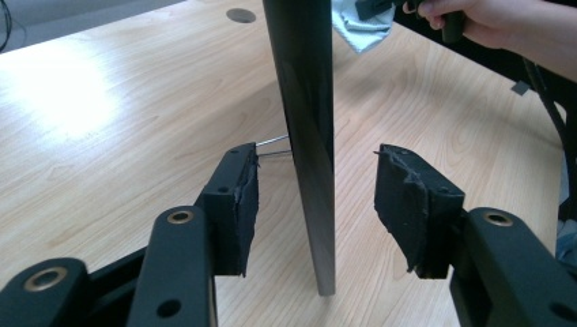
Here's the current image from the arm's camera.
(1) How do pixel (508, 57) and pixel (120, 49) compare, which is closer to the camera?
Solution: Pixel (120, 49).
(2) Which one is closer up, pixel (17, 236) or pixel (403, 101)?
Solution: Pixel (17, 236).
(3) what is distance between pixel (120, 49) and pixel (396, 37)
Answer in mm.
Solution: 455 mm.
